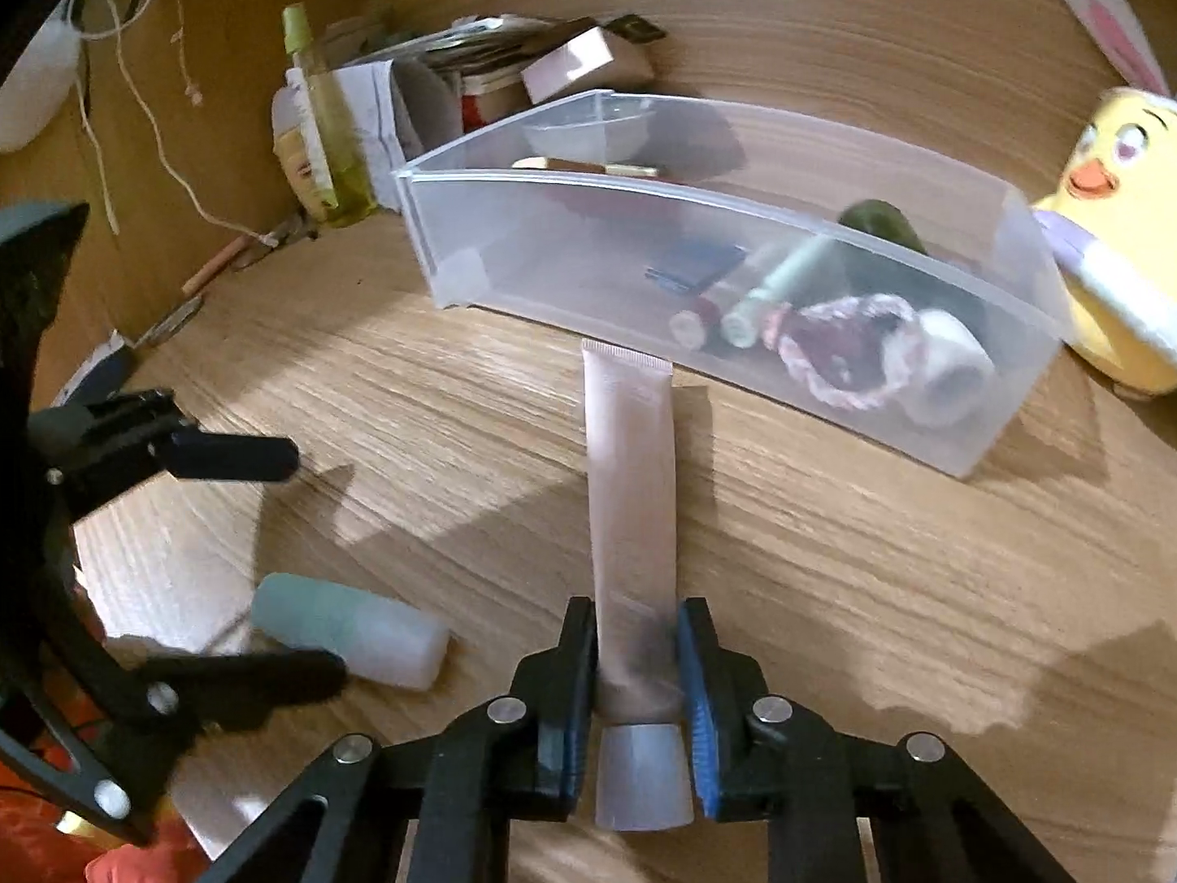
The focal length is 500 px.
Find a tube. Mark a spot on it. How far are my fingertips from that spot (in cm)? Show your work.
Where the fingertips would meet: pixel (634, 630), depth ≈ 12.9 cm
Tube: pixel (642, 789), depth ≈ 9.1 cm
Ahead = object depth - fingertip depth = 9.1 - 12.9 = -3.8 cm
Right of the fingertips ≈ 0.1 cm
Down from the fingertips ≈ 2.5 cm
Distance = sqrt(ahead^2 + right^2 + down^2) = sqrt((-3.8)^2 + 0.1^2 + 2.5^2) = 4.5 cm
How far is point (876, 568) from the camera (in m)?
0.136
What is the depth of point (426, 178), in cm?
16.2
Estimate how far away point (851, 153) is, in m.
0.202
